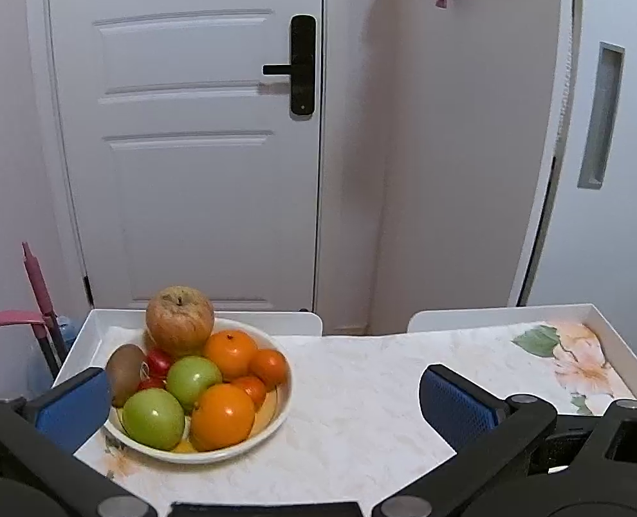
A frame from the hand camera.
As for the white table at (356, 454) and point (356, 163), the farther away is point (356, 163).
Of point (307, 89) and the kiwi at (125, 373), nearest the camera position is the kiwi at (125, 373).
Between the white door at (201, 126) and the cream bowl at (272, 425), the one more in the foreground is the cream bowl.
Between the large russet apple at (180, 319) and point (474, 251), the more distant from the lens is point (474, 251).
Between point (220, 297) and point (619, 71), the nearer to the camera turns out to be point (619, 71).
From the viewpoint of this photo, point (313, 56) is 119.3 centimeters away.
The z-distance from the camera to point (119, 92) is 119.3 centimeters.
